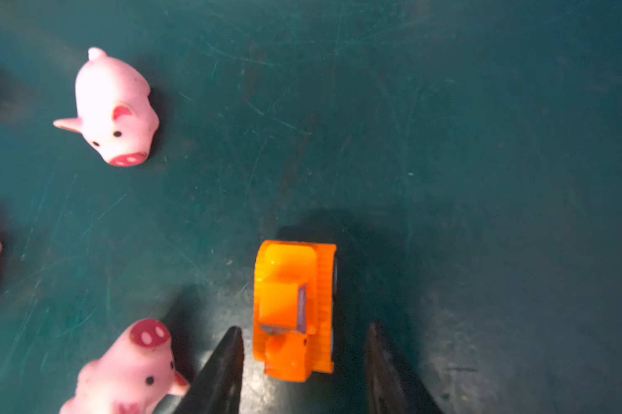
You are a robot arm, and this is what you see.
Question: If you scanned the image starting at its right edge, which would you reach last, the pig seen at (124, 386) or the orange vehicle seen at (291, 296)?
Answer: the pig

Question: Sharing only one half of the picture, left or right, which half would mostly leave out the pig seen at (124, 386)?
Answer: right

